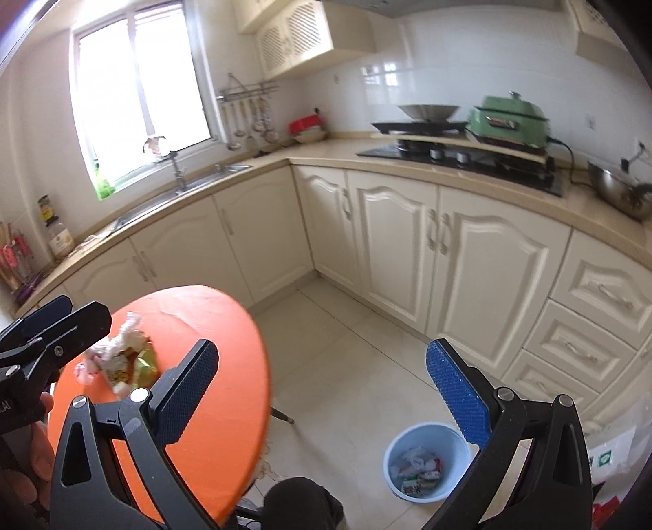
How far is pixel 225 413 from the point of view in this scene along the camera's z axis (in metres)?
0.265

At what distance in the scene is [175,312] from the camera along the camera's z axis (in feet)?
1.491

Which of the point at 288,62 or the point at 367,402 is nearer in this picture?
the point at 367,402

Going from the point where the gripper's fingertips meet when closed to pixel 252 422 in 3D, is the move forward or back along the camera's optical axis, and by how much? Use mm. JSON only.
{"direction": "forward", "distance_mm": 122}

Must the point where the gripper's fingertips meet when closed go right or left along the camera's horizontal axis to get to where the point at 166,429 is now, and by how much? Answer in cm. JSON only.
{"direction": "left", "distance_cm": 5.4}

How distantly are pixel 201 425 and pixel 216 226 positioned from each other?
3.282 feet

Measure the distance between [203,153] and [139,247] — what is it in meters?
0.815

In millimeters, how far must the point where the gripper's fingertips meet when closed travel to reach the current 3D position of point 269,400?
209

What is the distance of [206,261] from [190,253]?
9.6 cm

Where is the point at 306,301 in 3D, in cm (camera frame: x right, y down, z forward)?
(-8.1, 19.6, 148.8)

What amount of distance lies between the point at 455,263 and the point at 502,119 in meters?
0.477

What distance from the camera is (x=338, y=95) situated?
4.522 ft

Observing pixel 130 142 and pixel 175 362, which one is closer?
pixel 175 362

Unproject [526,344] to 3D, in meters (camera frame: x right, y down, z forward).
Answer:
(0.678, 0.251, 0.592)

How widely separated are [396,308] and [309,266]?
0.637 m

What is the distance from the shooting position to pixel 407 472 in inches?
23.86

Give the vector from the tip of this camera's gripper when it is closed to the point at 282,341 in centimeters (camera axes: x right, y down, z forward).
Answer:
(-19.8, 34.3, 113.4)

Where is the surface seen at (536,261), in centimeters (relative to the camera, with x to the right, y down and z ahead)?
(57.1, -1.7, 48.2)

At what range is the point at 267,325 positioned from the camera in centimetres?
137.0

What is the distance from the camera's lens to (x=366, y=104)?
1.263 m

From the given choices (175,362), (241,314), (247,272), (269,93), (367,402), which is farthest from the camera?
(269,93)

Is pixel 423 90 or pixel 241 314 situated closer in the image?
pixel 241 314

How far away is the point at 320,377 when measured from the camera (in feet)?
3.449

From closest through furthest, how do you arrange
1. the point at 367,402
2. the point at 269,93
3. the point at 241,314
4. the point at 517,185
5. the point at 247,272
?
the point at 241,314 → the point at 517,185 → the point at 367,402 → the point at 247,272 → the point at 269,93

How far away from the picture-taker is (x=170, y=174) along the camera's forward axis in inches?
50.44

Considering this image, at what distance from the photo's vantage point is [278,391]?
40.07 inches

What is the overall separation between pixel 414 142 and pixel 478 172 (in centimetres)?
31.7
